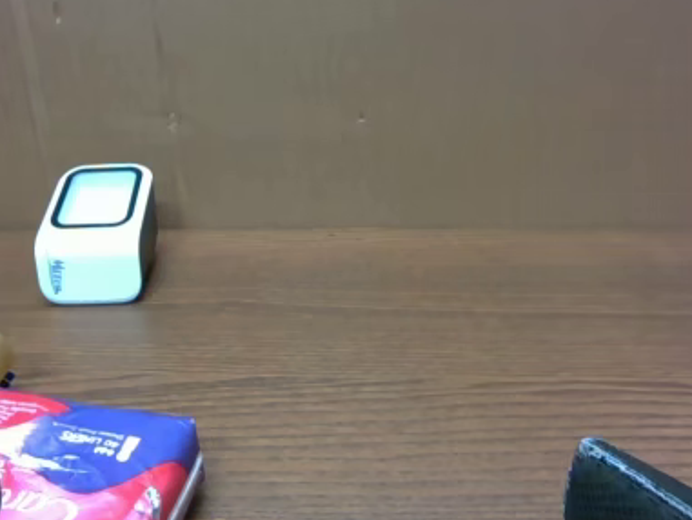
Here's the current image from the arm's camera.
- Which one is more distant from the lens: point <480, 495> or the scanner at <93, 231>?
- the scanner at <93, 231>
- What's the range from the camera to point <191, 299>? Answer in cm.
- approx. 50.1 cm
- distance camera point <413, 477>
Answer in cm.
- approx. 33.0 cm
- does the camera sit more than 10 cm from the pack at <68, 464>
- yep
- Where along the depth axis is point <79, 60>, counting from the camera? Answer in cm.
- approx. 56.2 cm
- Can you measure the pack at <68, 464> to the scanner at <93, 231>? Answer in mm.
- approx. 264 mm
